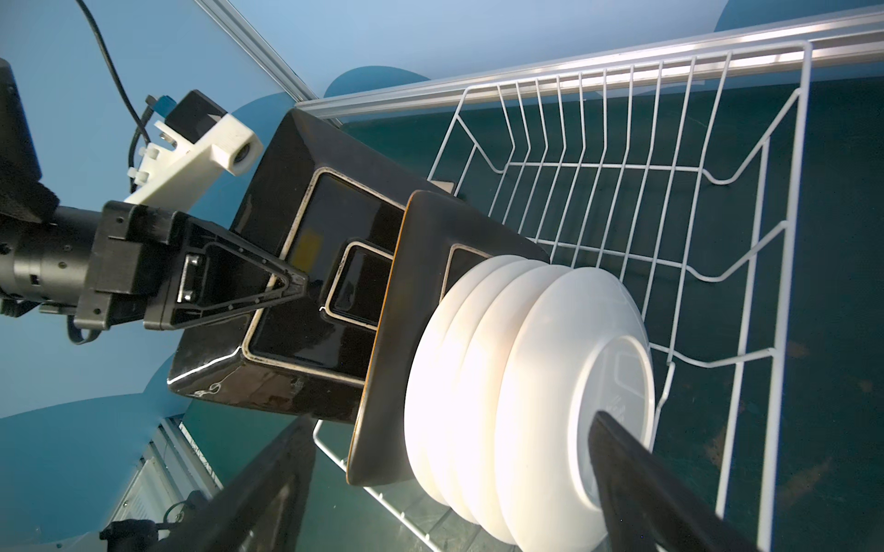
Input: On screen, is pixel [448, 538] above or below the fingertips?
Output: Below
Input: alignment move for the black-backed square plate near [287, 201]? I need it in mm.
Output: Left: 119 mm; up: 20 mm
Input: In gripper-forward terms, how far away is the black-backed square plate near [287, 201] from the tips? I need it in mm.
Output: 163 mm
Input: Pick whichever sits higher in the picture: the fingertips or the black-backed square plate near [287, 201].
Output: The black-backed square plate near [287, 201]
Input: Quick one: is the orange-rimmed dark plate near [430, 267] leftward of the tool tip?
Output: Yes
